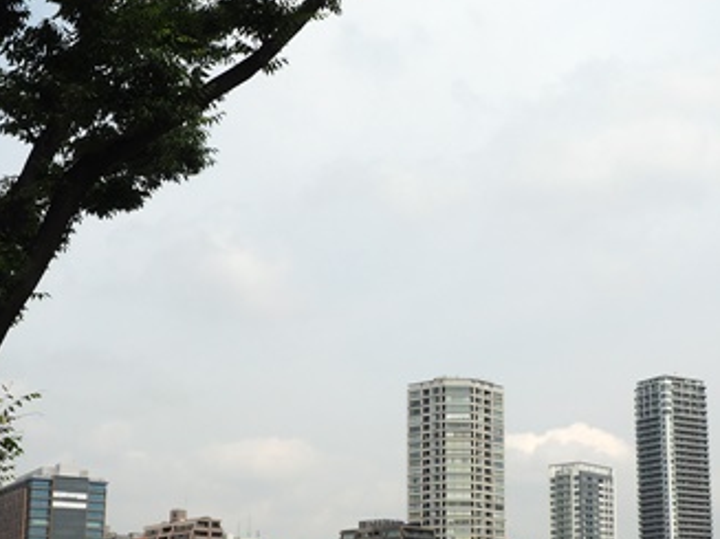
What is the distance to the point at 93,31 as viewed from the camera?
1063 cm

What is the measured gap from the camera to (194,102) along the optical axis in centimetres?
1083

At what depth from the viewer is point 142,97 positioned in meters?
10.8

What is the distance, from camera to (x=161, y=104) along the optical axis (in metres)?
10.6

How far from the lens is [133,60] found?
35.1 ft

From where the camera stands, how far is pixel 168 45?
1112 cm

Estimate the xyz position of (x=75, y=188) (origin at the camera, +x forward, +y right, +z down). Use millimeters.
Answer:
(10701, -2519, -704)

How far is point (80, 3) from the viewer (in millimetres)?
10730

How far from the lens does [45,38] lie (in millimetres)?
11152

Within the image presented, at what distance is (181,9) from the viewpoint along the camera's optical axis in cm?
1119
